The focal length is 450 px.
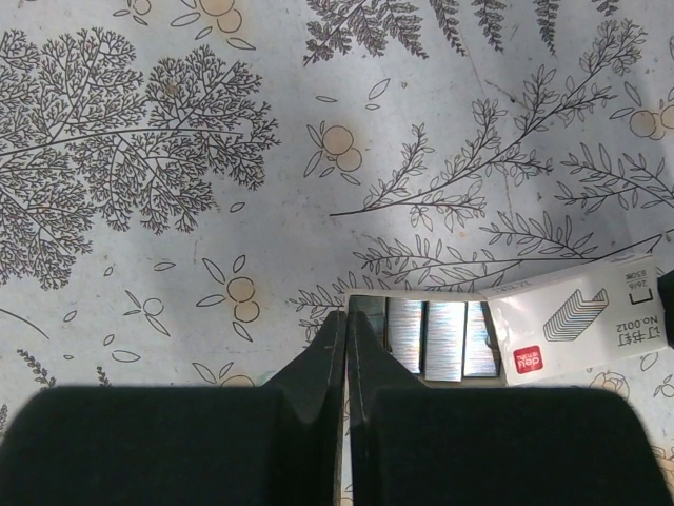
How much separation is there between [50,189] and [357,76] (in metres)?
0.111

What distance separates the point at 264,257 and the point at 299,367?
7.0cm

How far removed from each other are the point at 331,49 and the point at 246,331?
10.1cm

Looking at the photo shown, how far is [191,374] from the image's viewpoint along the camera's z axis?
0.163 metres

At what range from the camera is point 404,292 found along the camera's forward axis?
155 mm

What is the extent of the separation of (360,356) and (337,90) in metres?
0.094

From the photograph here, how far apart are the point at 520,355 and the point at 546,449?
0.394ft

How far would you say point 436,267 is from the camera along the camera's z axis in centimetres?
15.7

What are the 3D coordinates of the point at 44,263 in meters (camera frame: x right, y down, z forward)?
(-0.101, 0.003, 0.161)

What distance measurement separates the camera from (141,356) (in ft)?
0.535

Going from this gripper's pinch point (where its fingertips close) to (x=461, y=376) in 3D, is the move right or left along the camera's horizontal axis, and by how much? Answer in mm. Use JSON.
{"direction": "right", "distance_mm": 36}

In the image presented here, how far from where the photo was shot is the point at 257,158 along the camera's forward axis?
0.509ft

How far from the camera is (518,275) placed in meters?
0.157

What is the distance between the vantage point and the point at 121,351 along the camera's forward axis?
163 mm

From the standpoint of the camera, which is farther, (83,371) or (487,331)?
(83,371)

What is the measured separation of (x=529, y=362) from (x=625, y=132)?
0.086 metres

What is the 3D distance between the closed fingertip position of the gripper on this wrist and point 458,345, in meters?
0.036

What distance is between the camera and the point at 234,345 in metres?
0.162

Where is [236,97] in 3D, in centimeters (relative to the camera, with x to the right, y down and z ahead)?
(-3.3, -5.2, 15.3)

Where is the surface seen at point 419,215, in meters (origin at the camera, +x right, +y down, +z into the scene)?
(0.029, -0.013, 0.156)

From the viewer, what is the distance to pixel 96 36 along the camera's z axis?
0.500 feet

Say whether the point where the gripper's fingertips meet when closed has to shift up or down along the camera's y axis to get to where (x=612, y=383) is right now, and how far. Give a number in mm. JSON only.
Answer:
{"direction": "down", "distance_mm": 27}

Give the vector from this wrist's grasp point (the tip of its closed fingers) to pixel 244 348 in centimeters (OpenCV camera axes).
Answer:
(-3.7, 1.4, 1.3)
